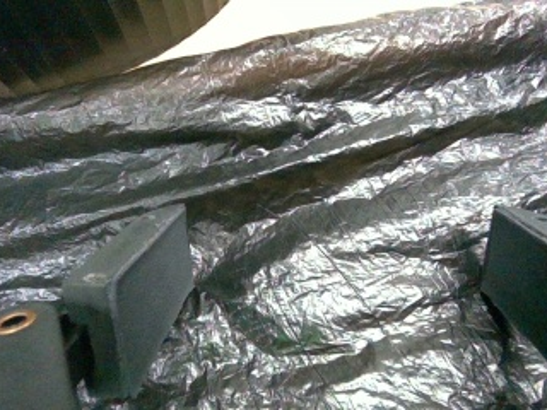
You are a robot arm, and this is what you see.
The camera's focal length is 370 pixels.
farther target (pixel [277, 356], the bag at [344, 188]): bag at [344, 188]
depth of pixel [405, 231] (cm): 11.0
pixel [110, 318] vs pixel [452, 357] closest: pixel [110, 318]
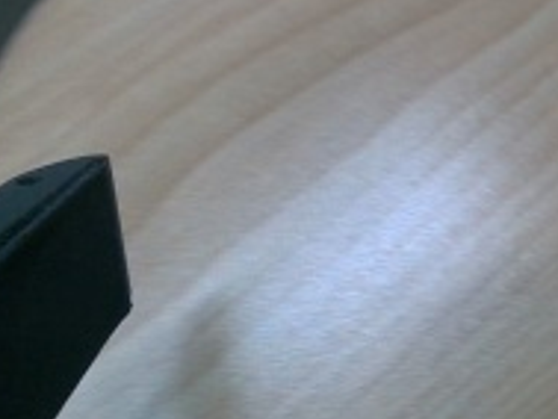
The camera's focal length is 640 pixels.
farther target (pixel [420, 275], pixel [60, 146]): pixel [60, 146]
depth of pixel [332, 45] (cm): 14.3
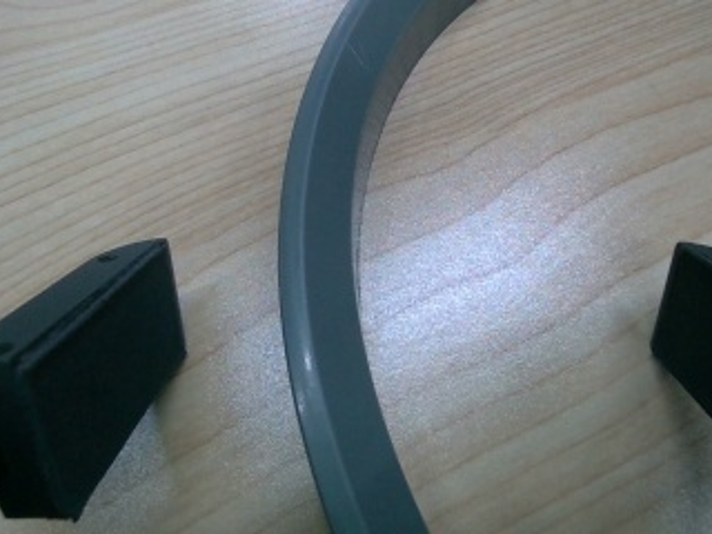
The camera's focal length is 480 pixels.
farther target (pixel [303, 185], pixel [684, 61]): pixel [684, 61]
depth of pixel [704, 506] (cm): 8.3
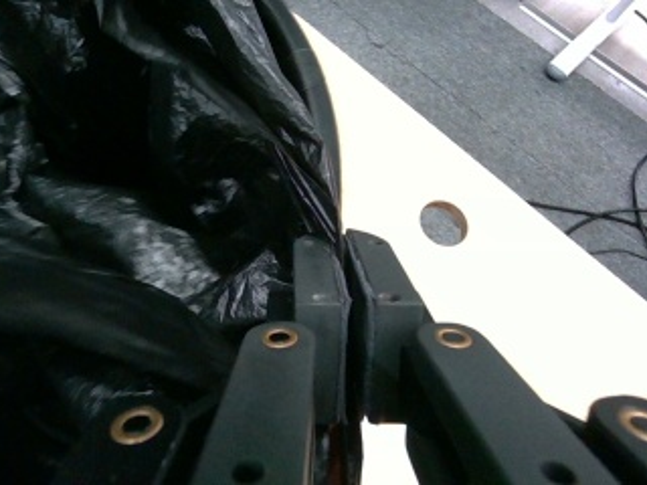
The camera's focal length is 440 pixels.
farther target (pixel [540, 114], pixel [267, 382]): pixel [540, 114]
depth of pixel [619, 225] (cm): 127.2
